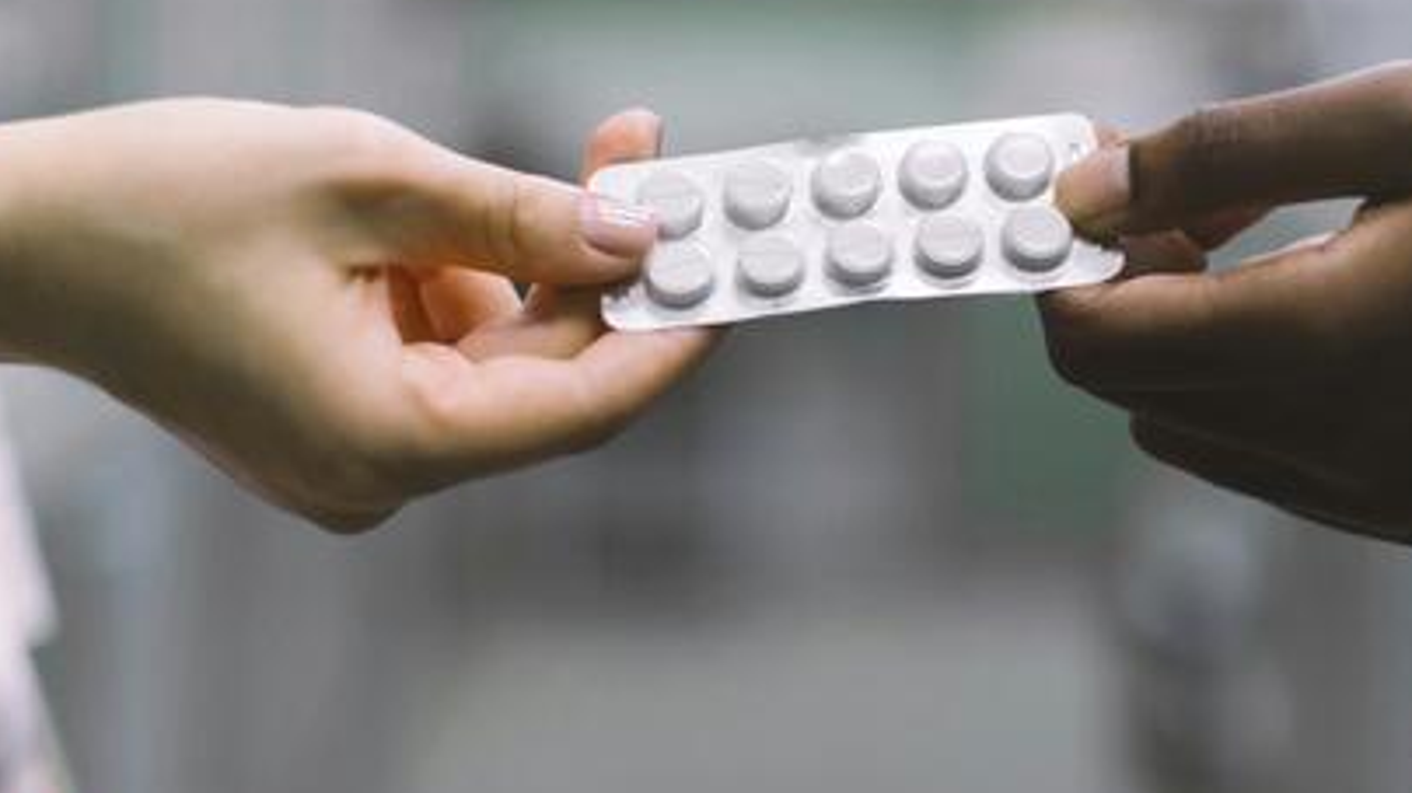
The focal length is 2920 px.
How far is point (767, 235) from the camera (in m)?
0.51
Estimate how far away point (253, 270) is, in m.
0.46
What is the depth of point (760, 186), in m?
0.52
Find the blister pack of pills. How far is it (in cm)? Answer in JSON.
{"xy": [858, 221], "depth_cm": 51.6}
